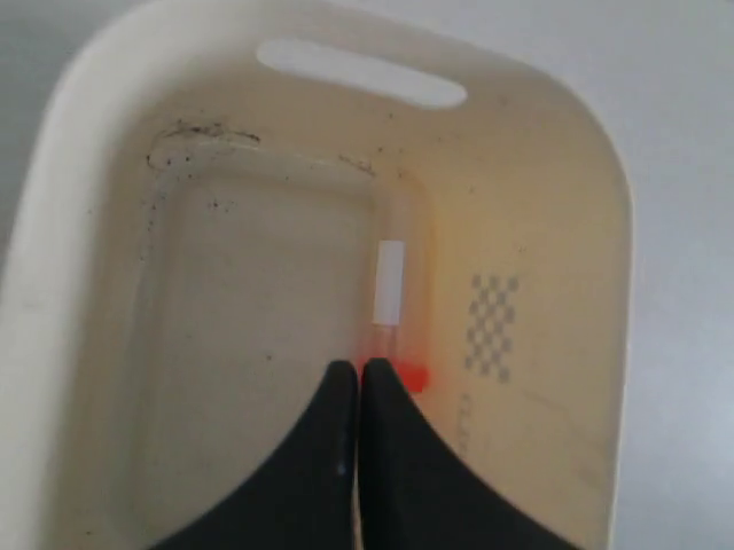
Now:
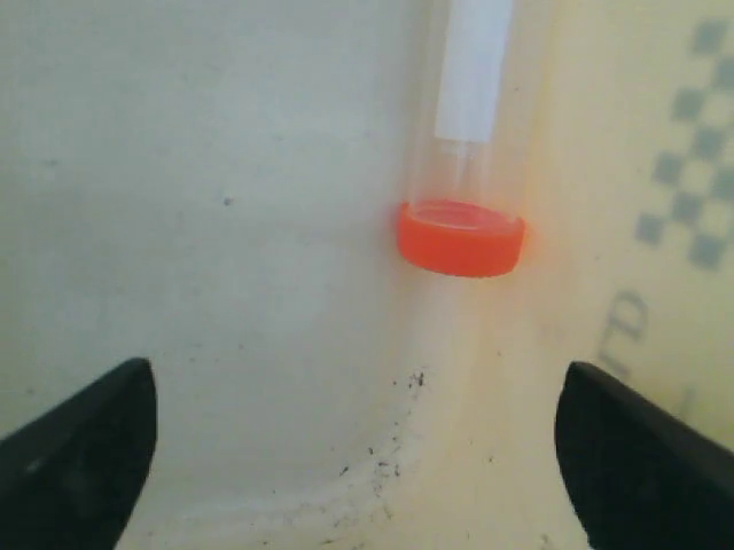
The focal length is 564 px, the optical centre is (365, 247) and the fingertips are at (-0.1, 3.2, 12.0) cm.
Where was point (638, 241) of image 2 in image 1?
[465, 368]
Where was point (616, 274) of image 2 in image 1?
[460, 386]
